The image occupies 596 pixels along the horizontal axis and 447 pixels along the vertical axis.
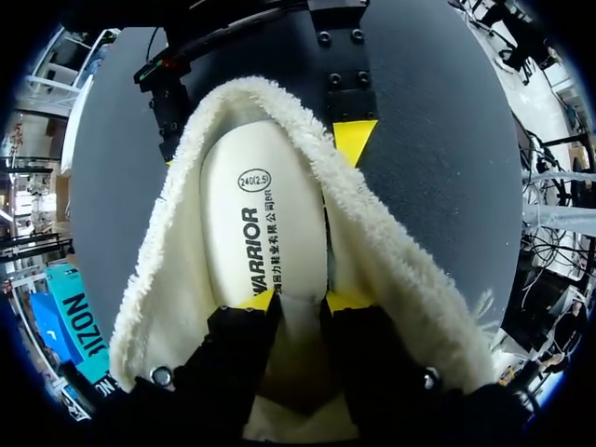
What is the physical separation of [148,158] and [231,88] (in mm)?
122

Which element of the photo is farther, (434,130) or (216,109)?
(434,130)

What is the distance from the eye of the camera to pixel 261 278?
97 millimetres

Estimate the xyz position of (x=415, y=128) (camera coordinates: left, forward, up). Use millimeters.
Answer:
(-73, 100, 57)

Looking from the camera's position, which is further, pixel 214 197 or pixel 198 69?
pixel 198 69

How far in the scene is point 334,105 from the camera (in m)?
0.07

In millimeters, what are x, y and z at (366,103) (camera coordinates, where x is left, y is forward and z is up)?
(-27, 68, 48)

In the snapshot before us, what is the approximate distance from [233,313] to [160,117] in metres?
0.11

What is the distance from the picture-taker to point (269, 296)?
0.298 ft

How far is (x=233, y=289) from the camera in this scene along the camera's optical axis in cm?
9.7

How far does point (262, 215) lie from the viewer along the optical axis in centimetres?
9.4

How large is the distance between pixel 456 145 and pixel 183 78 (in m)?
0.23

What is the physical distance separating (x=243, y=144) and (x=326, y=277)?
0.08 m

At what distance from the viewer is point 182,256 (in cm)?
7.7

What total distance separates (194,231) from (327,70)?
9.6 cm

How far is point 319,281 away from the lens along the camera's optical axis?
0.10 meters

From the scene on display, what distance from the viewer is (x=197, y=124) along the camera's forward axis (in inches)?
2.84

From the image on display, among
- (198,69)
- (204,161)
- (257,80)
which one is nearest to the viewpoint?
(257,80)

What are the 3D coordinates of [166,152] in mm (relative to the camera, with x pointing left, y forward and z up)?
(78, 91, 39)

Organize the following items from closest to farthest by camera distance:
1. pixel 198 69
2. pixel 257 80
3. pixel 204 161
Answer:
pixel 257 80, pixel 204 161, pixel 198 69

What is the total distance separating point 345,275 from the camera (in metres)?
0.09

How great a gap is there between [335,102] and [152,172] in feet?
0.51
